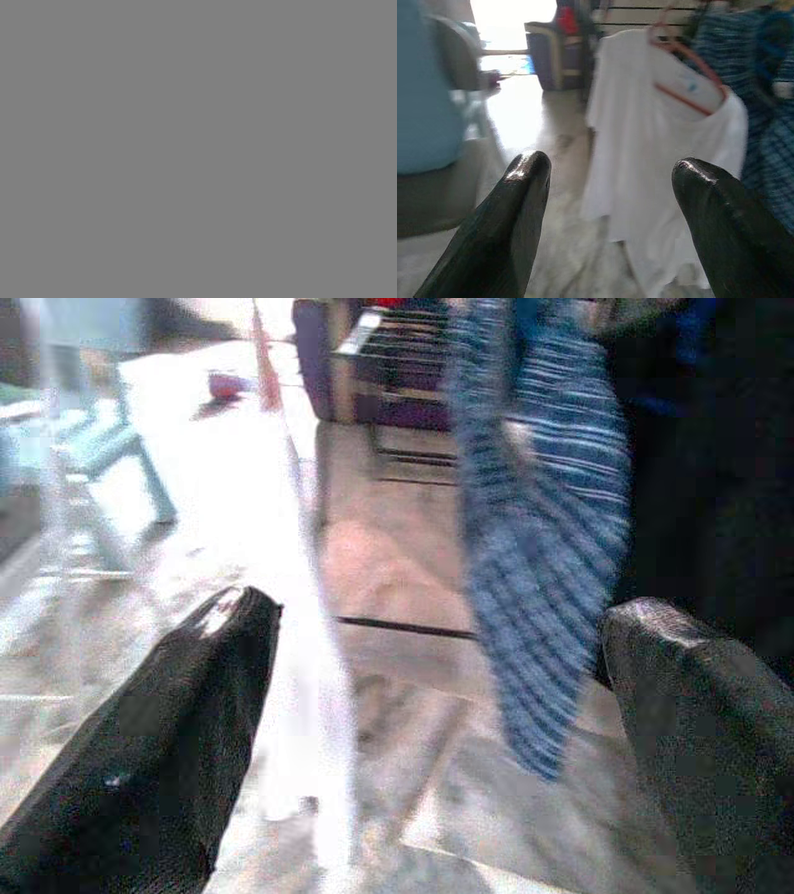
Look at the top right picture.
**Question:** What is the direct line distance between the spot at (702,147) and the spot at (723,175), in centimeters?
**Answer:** 34.3 cm

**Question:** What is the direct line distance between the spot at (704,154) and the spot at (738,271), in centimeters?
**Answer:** 36.2 cm

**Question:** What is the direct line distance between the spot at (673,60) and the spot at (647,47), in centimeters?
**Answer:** 7.7 cm

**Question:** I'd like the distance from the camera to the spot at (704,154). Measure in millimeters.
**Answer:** 401 mm

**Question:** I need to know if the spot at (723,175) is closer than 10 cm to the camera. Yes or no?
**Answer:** yes

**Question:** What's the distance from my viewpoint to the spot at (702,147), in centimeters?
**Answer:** 40.2 cm

